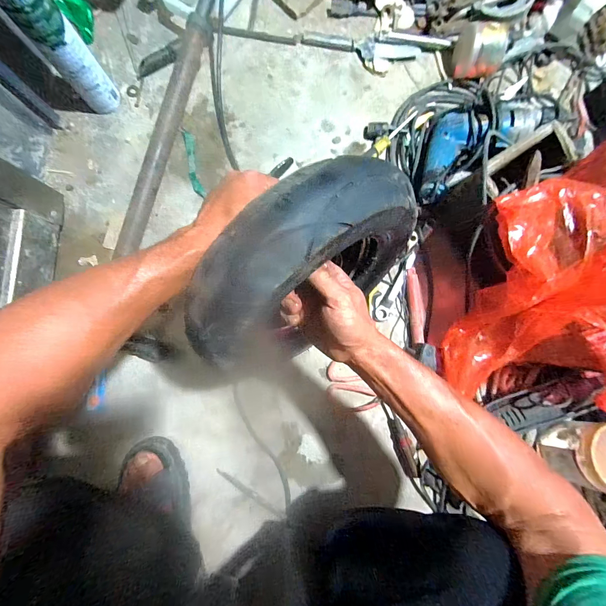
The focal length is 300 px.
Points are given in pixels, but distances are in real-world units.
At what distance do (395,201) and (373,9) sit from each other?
607mm

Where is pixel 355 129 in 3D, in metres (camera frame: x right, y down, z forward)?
(0.108, -0.357, 0.614)

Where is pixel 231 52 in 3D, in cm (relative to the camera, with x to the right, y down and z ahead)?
(-14.7, -51.2, 61.1)

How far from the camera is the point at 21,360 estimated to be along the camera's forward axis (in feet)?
0.642

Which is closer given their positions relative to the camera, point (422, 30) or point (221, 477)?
point (221, 477)

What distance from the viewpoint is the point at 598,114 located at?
2.018ft

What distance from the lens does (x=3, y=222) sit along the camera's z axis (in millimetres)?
449

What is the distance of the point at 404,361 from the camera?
1.052ft

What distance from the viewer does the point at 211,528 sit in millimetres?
531

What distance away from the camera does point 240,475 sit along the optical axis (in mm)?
543

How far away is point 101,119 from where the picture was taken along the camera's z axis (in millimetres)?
584

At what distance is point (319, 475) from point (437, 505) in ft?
0.725

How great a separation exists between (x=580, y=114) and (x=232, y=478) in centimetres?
101.4

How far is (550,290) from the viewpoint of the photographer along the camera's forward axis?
379 millimetres

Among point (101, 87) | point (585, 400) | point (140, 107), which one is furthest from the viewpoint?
point (140, 107)

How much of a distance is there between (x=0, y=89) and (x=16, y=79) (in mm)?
36

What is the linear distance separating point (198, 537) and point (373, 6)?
42.45 inches

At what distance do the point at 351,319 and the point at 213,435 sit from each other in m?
0.406

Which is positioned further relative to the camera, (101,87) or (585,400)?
(101,87)

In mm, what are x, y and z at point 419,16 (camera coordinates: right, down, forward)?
(240, -594, 617)

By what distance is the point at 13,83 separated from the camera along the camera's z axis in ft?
1.642

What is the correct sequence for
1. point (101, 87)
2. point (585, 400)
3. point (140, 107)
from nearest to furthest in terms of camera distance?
point (585, 400), point (101, 87), point (140, 107)

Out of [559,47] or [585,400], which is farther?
[559,47]
